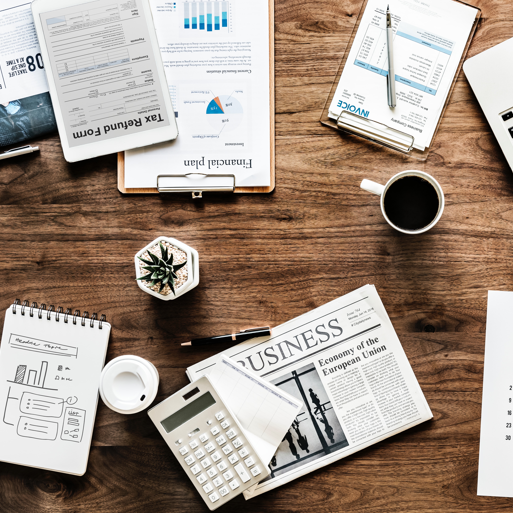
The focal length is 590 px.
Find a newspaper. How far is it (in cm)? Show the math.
Pixel: (333, 383)
Opposite edges: (244, 493), (395, 333)
Size in pixels = √((395 − 244)² + (493 − 333)²) = 220 px
Real size ≈ 31.4 cm
Depth = focal length × real size ÷ size in pixels = 590 × 31.4 ÷ 220 = 84.2 cm
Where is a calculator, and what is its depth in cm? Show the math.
Pixel: (208, 443)
Opposite edges: (175, 393), (240, 492)
Size in pixels = √((240 − 175)² + (492 − 393)²) = 118 px
Real size ≈ 16.5 cm
Depth = focal length × real size ÷ size in pixels = 590 × 16.5 ÷ 118 = 82.5 cm
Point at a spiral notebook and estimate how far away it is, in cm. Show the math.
Pixel: (46, 387)
Opposite edges: (33, 465), (59, 307)
Size in pixels = √((59 − 33)² + (465 − 307)²) = 160 px
Real size ≈ 22.9 cm
Depth = focal length × real size ÷ size in pixels = 590 × 22.9 ÷ 160 = 84.4 cm
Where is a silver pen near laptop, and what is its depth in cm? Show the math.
Pixel: (391, 60)
Opposite edges: (387, 4), (392, 106)
Size in pixels = √((392 − 387)² + (106 − 4)²) = 102 px
Real size ≈ 14.2 cm
Depth = focal length × real size ÷ size in pixels = 590 × 14.2 ÷ 102 = 82.1 cm
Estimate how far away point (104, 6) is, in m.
0.82
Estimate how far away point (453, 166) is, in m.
0.83
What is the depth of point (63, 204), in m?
0.85
